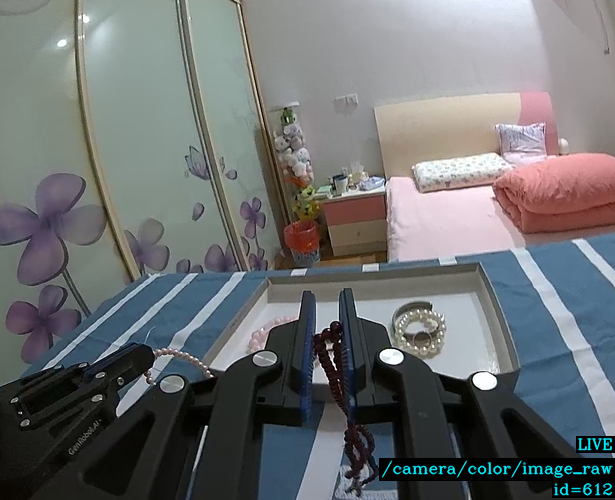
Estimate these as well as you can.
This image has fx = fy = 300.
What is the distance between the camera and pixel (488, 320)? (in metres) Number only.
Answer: 0.30
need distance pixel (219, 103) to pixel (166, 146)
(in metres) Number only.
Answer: 0.60
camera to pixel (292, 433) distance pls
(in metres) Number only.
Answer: 0.25
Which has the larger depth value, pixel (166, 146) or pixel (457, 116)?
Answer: pixel (457, 116)
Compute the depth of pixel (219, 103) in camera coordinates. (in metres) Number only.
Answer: 1.69
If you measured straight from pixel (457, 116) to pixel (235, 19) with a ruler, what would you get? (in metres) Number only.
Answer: 1.89
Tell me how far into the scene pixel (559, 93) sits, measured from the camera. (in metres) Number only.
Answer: 1.53
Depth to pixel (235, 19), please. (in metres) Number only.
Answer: 1.83
